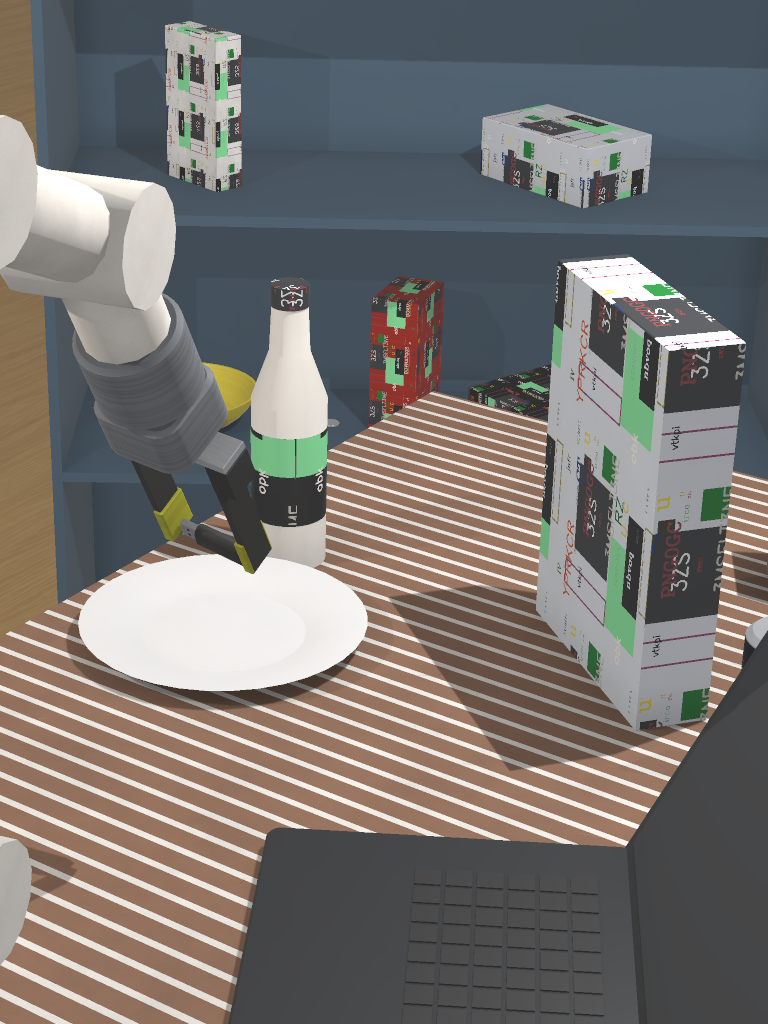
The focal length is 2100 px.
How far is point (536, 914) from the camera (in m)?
1.25
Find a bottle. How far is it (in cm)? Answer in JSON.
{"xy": [290, 432], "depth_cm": 162.1}
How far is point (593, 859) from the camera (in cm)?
130.3
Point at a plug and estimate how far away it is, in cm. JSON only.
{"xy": [211, 539], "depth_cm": 127.7}
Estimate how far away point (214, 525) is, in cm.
174.6
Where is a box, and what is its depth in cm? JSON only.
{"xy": [637, 485], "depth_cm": 141.5}
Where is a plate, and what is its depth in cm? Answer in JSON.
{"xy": [222, 623], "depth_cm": 158.4}
